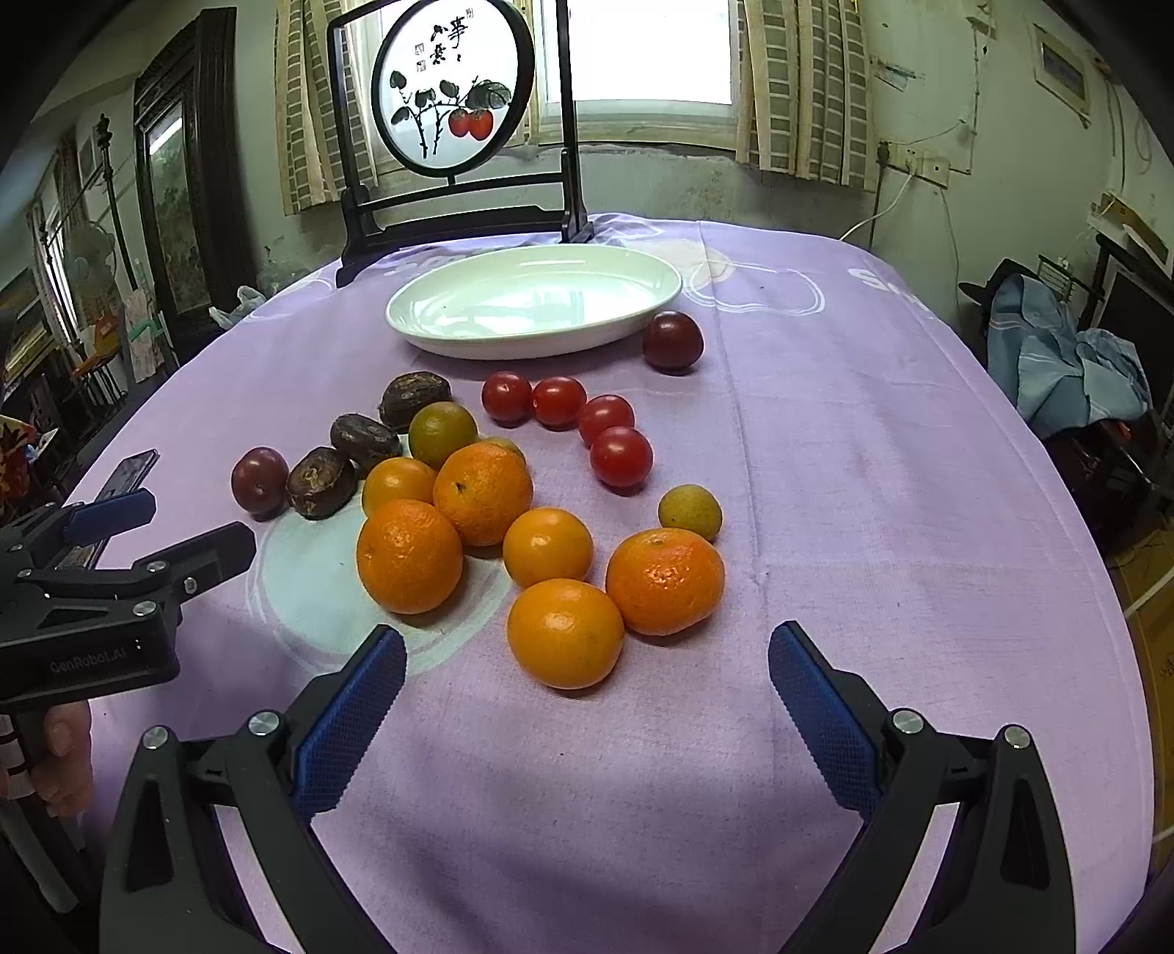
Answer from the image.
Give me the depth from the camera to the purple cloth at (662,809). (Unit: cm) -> approximately 11.9 centimeters
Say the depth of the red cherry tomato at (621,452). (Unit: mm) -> approximately 208 millimeters
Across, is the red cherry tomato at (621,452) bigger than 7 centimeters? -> no
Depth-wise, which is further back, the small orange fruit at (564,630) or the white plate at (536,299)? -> the white plate
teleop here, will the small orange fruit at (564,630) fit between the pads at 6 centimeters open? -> yes
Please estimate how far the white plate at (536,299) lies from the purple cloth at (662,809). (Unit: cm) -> approximately 39.9 centimeters
